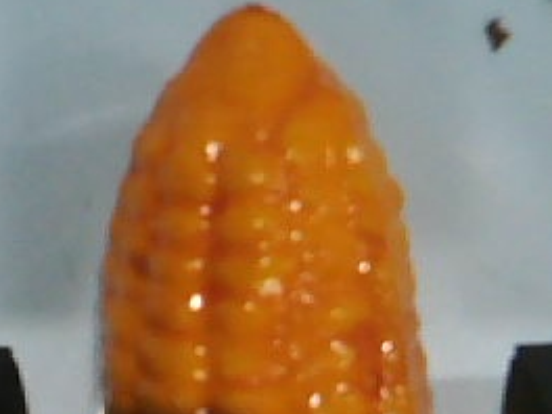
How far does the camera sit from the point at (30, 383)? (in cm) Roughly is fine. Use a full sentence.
Looking through the camera, the point at (30, 383) is about 15 centimeters away.
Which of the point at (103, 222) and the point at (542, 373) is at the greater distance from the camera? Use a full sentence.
When the point at (103, 222) and the point at (542, 373) are compared by camera distance, the farther is the point at (103, 222).
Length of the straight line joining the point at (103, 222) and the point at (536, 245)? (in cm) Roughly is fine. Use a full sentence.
A straight line from the point at (103, 222) to the point at (536, 245) would be 6 centimeters long.
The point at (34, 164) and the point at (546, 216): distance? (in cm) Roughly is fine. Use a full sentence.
The point at (34, 164) and the point at (546, 216) are 7 centimeters apart.
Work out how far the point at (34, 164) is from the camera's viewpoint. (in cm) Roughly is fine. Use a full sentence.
In this image, the depth of the point at (34, 164) is roughly 14 centimeters.
